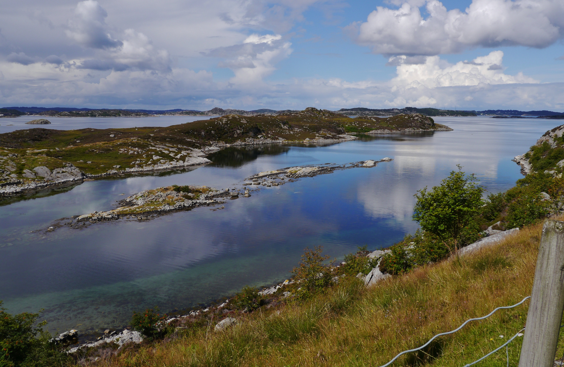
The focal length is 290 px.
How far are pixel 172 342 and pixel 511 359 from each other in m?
9.05

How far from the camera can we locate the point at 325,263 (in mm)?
28266

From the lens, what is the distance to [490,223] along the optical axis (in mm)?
34250

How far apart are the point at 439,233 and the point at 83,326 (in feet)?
93.9

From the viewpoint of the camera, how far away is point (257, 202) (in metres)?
54.6

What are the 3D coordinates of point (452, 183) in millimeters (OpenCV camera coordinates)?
(13214, 13, 22188)

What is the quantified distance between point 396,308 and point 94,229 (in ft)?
151

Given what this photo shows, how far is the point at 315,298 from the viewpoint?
10.4 m

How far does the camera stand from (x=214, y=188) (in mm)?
62375

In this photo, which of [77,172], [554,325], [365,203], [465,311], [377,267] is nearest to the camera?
[554,325]

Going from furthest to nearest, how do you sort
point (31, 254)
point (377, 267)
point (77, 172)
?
point (77, 172)
point (31, 254)
point (377, 267)

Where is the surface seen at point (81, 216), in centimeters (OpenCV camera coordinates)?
(-3218, 527, 4588)

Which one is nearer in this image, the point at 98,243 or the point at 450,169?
the point at 98,243

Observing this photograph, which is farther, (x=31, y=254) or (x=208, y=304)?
(x=31, y=254)

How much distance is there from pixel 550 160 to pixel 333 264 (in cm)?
6782

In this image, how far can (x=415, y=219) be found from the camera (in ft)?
76.3

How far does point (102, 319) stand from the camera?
23266 mm

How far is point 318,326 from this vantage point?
7.81 m

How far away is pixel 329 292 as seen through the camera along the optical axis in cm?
1086

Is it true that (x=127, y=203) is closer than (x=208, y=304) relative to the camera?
No

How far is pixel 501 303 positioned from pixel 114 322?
26.0 meters

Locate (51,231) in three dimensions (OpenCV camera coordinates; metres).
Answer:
(-33.15, 6.88, 41.12)

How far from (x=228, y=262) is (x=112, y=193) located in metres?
42.5
